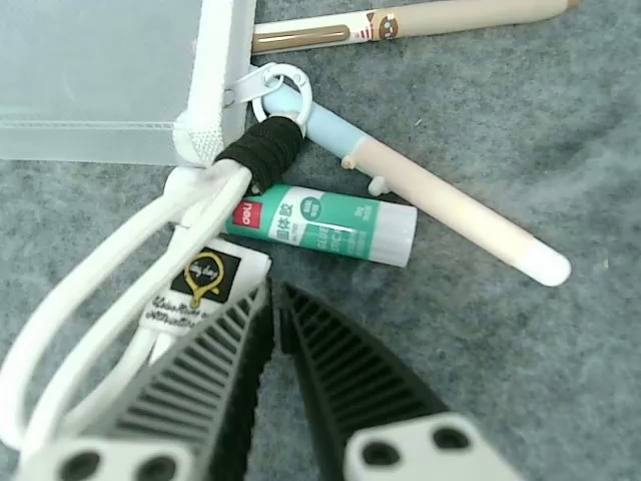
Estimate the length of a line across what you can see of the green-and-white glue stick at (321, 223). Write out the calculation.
Physical span ~ 2.0 cm
Edge pixels: (316, 249), (327, 193)
Apparent span = sqrt((327 - 316)**2 + (249 - 193)**2) = 57 px
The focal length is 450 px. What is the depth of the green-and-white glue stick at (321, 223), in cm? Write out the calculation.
Depth = focal length * physical span / apparent span = 450 * 2.0 / 57 = 15.8 cm
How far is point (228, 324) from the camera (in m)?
0.113
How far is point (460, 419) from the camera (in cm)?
7.9
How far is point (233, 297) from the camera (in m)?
0.146
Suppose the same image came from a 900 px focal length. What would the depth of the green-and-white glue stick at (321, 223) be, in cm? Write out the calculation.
Depth = focal length * physical span / apparent span = 900 * 2.0 / 57 = 31.6 cm
